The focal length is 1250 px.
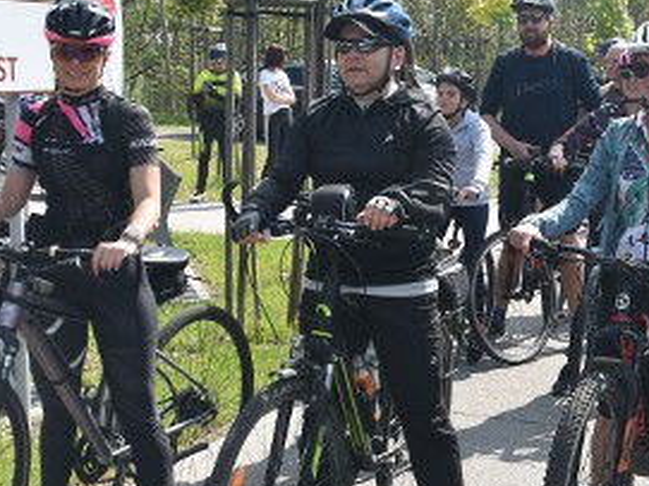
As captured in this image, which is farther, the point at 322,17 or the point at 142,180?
the point at 322,17

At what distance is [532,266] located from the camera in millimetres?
8335

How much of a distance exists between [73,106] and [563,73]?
4192 mm

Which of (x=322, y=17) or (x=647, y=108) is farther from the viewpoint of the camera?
(x=322, y=17)

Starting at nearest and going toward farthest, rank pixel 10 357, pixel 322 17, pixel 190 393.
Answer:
pixel 10 357, pixel 190 393, pixel 322 17

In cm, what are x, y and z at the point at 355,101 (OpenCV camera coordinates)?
(11, -50, 445)

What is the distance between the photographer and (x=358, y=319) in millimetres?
4498

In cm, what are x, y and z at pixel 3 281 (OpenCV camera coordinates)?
(-110, 13, 452)

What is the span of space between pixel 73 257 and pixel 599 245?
1981 millimetres

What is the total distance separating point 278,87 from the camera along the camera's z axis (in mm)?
15107

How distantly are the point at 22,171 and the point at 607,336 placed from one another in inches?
86.4

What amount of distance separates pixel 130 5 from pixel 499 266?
117 feet

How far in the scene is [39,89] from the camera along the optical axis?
6055mm

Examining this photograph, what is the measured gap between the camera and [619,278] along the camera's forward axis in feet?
14.9

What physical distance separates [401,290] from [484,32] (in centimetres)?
3071

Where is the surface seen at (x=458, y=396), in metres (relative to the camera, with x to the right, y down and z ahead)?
(0.78, 0.89, 7.26)

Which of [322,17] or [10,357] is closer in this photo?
[10,357]

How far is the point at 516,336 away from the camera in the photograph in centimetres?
843

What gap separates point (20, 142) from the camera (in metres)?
4.69

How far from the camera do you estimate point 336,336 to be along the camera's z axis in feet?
14.2

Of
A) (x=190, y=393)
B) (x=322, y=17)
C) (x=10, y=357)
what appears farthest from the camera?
(x=322, y=17)

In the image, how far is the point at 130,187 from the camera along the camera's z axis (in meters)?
4.62

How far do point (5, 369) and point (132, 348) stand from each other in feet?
1.53
